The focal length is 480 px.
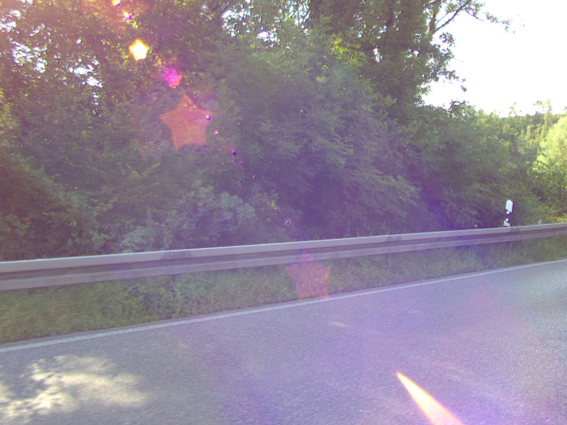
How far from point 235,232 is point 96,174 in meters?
2.76

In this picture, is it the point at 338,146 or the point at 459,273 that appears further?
the point at 338,146

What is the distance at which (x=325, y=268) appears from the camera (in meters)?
7.87

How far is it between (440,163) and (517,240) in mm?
2471

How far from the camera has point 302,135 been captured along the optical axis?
9.24 m

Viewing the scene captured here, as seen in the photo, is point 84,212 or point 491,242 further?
point 491,242

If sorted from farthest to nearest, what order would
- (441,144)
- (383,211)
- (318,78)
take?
(383,211) > (441,144) > (318,78)

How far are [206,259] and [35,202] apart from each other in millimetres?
3414

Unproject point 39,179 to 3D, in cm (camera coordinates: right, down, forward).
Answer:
(-387, -50, 741)

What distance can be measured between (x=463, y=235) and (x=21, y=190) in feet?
27.0

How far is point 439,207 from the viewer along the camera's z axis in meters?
11.0

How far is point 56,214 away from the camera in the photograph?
23.8 feet

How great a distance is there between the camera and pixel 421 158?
34.7 feet

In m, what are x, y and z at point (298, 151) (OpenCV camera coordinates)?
(0.32, -1.32, 10.67)

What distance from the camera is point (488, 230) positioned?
34.8ft

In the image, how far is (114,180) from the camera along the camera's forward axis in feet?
28.5

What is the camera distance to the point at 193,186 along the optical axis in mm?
9229

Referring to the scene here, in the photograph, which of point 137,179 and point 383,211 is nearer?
point 137,179

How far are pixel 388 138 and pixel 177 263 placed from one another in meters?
7.23

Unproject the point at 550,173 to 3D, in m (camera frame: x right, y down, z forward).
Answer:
(17.42, -2.53, 32.14)

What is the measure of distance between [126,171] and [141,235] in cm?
124

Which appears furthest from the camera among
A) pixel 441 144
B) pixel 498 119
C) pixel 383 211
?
pixel 498 119

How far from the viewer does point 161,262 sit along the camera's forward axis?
6107 mm
